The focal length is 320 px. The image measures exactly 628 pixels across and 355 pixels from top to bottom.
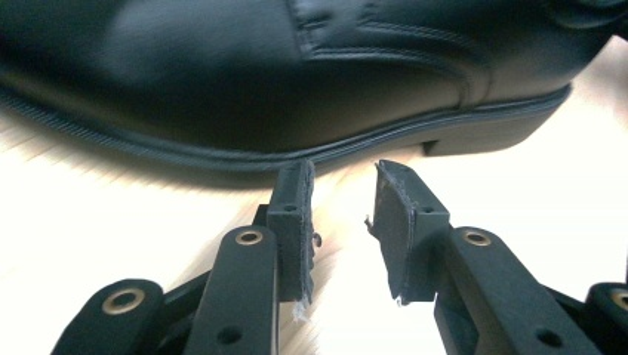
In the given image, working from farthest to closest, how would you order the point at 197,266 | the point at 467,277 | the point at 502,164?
the point at 502,164 → the point at 197,266 → the point at 467,277

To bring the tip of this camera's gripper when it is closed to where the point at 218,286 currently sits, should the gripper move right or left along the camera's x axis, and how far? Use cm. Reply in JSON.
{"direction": "left", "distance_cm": 2.7}

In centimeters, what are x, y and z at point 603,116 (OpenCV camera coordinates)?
(21.2, -4.5, 23.4)

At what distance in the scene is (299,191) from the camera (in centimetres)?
8.4

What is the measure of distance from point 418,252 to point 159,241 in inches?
3.80

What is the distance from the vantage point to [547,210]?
17.5cm

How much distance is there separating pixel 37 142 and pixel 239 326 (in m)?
0.14

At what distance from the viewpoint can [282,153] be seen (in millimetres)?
139

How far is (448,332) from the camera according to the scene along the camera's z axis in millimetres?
68

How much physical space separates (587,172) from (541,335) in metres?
0.20

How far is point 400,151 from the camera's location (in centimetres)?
17.4

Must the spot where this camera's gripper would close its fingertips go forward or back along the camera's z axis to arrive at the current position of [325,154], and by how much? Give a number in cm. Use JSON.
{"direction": "forward", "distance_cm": 3.2}

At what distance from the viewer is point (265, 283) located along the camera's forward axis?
59 millimetres

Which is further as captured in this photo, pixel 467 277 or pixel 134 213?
pixel 134 213

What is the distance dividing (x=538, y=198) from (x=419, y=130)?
87 mm

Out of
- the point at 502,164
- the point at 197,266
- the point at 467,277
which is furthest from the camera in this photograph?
the point at 502,164

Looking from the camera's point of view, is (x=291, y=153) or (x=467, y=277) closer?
(x=467, y=277)

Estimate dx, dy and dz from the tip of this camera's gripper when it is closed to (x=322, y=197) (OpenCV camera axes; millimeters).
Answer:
(-6, 2, 35)

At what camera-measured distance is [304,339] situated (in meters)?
0.10

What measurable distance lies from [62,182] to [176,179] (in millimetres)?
42

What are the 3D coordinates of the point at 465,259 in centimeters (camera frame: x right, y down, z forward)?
(3.0, 1.6, 6.3)

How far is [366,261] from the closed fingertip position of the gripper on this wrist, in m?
0.04

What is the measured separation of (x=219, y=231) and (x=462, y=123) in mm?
124

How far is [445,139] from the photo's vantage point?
166 mm

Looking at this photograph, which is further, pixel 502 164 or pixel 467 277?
pixel 502 164

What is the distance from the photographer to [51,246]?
113 mm

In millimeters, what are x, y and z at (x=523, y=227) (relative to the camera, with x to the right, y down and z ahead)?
(109, 26, 166)
